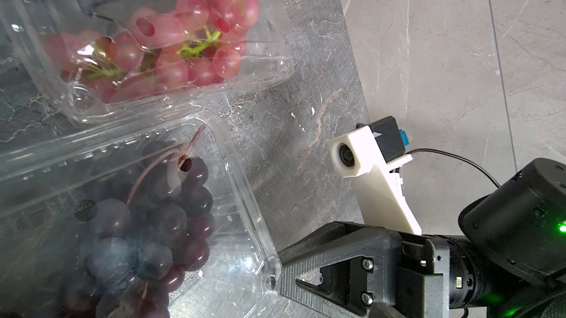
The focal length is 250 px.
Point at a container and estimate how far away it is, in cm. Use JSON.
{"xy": [123, 42], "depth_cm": 13.6}
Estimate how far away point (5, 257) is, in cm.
12.5
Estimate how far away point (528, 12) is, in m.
0.342
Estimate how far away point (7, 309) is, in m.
0.123
